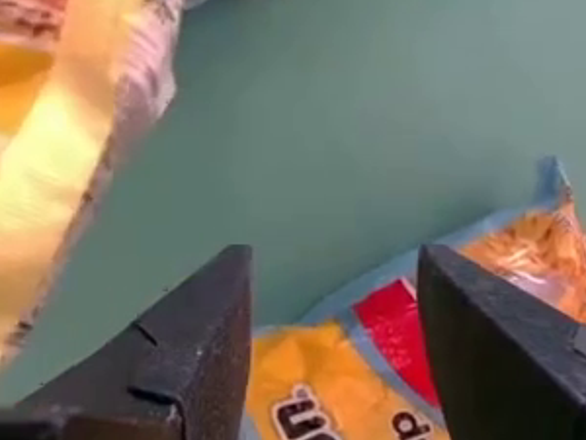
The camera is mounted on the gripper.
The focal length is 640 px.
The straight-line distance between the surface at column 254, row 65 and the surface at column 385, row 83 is 0.04 m.
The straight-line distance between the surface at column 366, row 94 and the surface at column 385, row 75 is 0.01 m.
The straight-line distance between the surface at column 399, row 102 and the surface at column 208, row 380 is 0.15 m.
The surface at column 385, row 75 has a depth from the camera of 0.20 m.
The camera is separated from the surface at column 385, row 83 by 0.20 m.
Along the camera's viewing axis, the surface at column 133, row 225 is 0.19 m out.
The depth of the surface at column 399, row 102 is 0.20 m.
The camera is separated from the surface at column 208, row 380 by 0.07 m.
